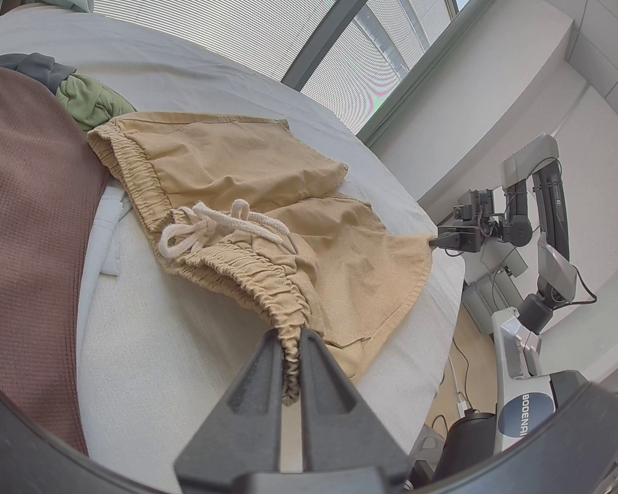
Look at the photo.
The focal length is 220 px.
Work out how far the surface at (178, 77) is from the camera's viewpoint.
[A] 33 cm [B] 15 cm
[A]
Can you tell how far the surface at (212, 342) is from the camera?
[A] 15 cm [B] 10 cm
[A]
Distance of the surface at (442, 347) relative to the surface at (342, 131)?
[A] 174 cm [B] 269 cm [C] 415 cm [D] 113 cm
[D]
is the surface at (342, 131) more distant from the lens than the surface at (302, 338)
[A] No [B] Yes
[B]
